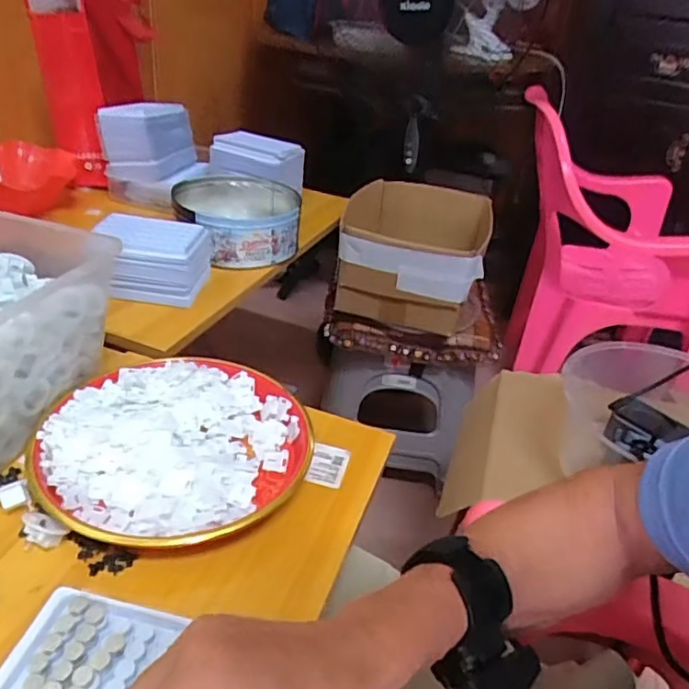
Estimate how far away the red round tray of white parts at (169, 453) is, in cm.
50.2
